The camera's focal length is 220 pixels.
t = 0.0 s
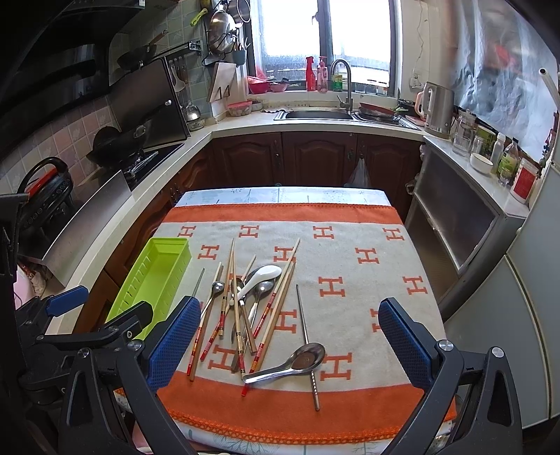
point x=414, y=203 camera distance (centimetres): 105.2
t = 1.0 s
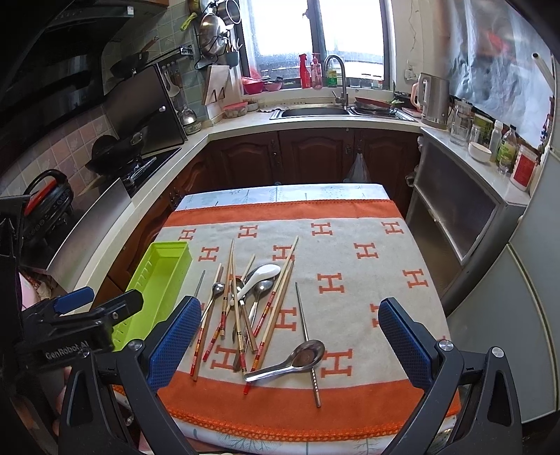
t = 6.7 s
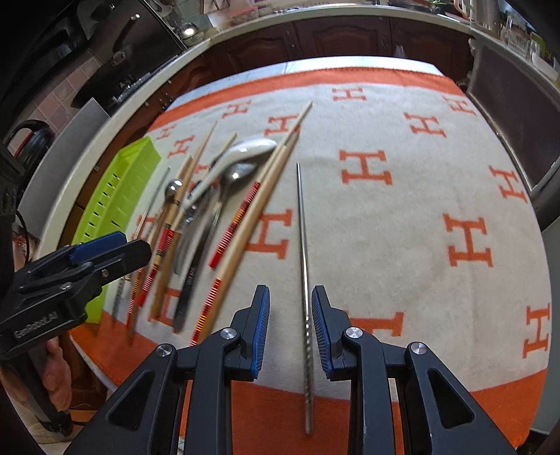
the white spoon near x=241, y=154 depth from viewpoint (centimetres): 20.2
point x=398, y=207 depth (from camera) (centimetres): 16.0
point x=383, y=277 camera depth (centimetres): 14.0
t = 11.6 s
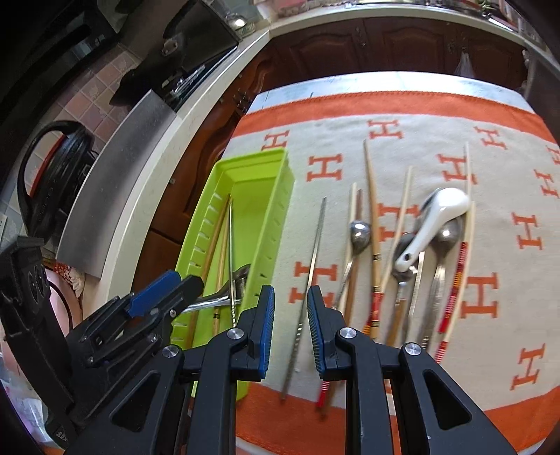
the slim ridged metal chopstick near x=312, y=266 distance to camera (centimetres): 22.1
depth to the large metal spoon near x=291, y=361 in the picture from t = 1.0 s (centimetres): 28.9
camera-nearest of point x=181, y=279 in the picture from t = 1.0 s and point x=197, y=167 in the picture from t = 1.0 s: point x=181, y=279 in the picture from t = 1.0 s
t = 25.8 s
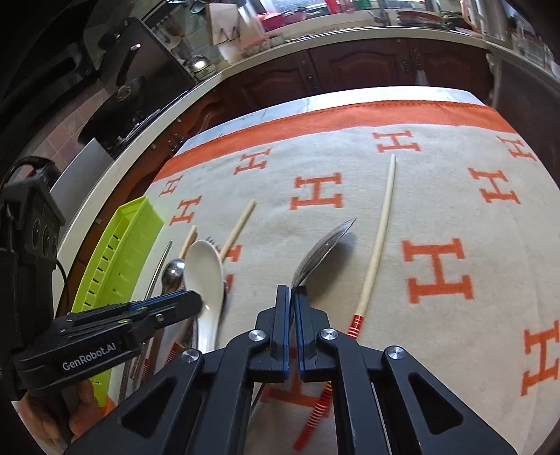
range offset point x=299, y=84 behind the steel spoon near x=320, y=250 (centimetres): 54.1
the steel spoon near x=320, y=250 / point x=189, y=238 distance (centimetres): 15.4
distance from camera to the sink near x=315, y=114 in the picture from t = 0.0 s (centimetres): 110.8
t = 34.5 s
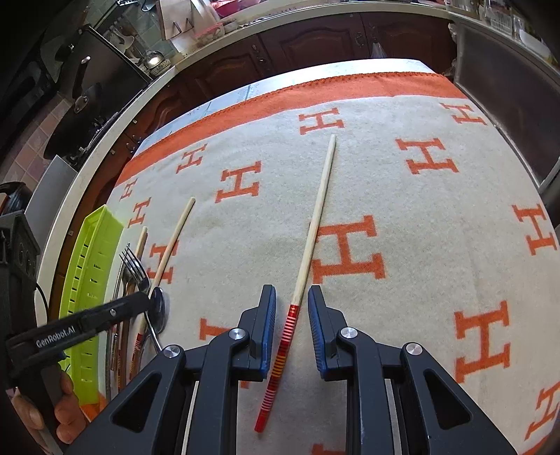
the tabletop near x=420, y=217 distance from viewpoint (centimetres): 12.8
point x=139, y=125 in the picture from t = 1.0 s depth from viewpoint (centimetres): 53.7
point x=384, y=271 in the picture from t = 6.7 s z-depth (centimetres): 14.2
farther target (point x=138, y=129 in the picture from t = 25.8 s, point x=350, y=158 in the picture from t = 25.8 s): point x=138, y=129 in the picture from t = 25.8 s
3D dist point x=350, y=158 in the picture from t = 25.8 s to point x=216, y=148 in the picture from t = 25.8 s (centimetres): 24.8
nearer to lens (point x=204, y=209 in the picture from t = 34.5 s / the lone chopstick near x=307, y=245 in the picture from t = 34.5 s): lone chopstick near x=307, y=245 in the picture from t = 34.5 s
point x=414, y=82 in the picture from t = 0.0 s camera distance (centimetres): 100.4
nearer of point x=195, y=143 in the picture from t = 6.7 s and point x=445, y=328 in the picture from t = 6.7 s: point x=445, y=328 in the picture from t = 6.7 s
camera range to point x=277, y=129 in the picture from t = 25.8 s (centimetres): 29.4
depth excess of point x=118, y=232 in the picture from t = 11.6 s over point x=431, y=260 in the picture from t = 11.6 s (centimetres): 8.0
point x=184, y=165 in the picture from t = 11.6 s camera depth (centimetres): 35.5
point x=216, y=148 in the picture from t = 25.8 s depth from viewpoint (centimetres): 33.9
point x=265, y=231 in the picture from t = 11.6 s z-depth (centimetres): 21.0
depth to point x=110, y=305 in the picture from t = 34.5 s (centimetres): 11.6
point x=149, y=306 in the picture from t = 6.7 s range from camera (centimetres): 18.0
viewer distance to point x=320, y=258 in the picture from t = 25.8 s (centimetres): 12.6
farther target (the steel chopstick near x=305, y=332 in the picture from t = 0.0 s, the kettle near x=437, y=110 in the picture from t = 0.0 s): kettle
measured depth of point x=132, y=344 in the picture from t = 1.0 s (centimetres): 6.5
